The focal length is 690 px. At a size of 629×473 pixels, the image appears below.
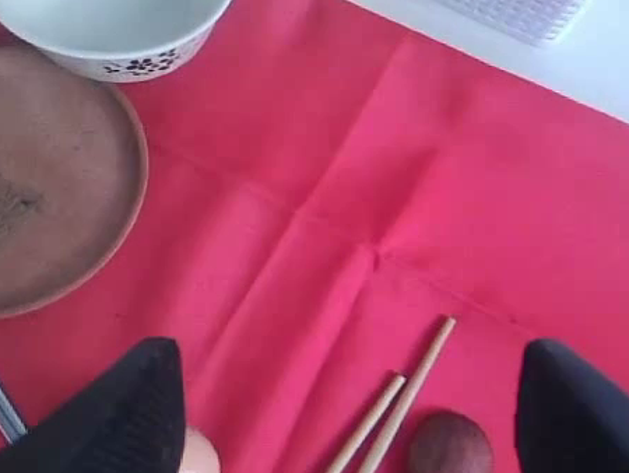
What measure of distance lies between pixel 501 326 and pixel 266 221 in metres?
0.14

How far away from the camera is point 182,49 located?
13.76 inches

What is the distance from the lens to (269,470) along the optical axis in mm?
342

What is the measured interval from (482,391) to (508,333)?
0.03 metres

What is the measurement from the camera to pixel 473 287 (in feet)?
1.19

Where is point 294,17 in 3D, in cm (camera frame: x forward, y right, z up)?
(40.5, -1.2, 13.0)

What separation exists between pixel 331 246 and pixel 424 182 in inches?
2.49

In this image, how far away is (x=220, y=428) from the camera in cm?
34.7

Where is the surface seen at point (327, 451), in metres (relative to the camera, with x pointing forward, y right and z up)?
(0.344, 0.007, -0.104)

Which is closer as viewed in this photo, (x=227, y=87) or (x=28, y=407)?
(x=28, y=407)

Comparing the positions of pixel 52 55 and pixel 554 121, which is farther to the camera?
pixel 554 121

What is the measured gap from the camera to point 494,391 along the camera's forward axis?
13.75 inches

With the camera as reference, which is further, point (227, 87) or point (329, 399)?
point (227, 87)

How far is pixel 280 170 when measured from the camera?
0.38m

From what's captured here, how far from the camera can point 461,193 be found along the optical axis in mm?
376

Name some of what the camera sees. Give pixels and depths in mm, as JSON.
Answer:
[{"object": "red cloth", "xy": [533, 238], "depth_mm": 368}, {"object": "wooden chopsticks", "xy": [383, 437], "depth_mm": 342}]

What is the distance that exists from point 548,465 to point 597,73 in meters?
0.35

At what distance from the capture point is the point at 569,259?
1.196 feet
